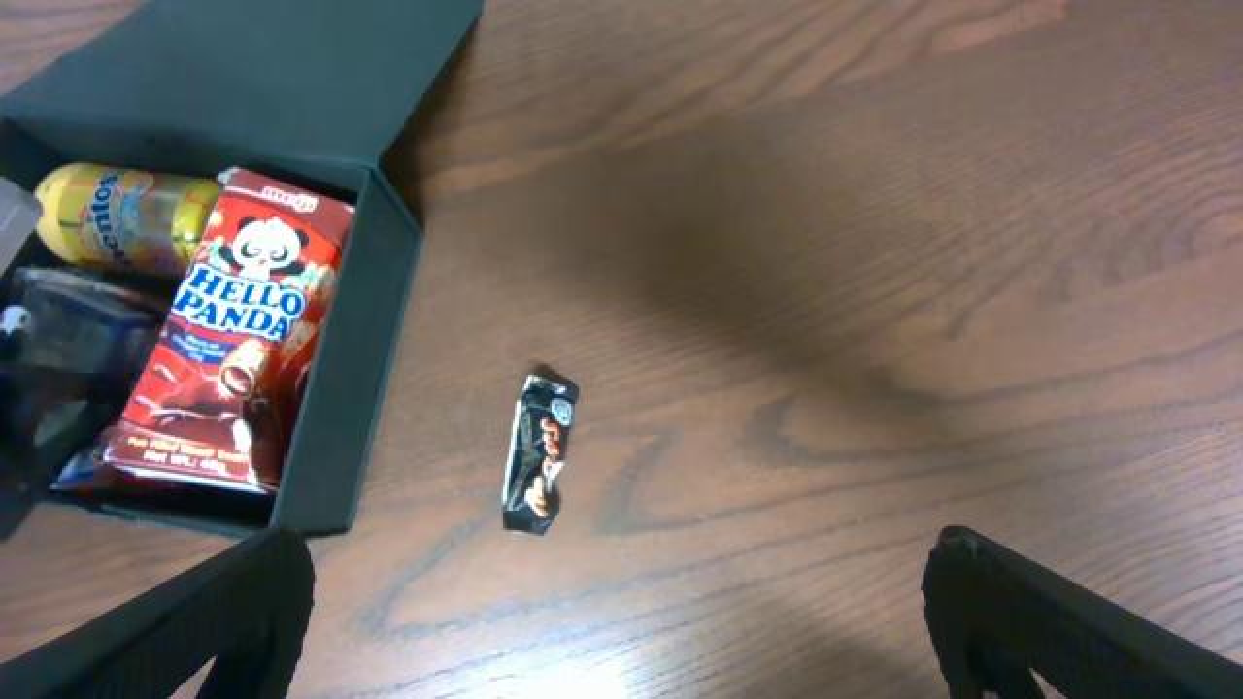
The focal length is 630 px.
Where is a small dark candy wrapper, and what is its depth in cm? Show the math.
Position in the image: (550, 395)
Opposite edges: (525, 530), (550, 379)
Size in the image = √((550 − 525)² + (530 − 379)²) = 153 px
Real size ≈ 8.2 cm
Distance from the camera = focal length × real size / size in the image = 630 × 8.2 / 153 = 33.8 cm
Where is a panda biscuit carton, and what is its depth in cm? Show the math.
Position in the image: (204, 426)
Opposite edges: (186, 482), (284, 186)
Size in the image = √((284 − 186)² + (482 − 186)²) = 312 px
Real size ≈ 14.0 cm
Distance from the camera = focal length × real size / size in the image = 630 × 14.0 / 312 = 28.3 cm
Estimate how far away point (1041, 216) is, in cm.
39.2
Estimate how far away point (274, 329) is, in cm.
27.6
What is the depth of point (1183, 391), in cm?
36.6
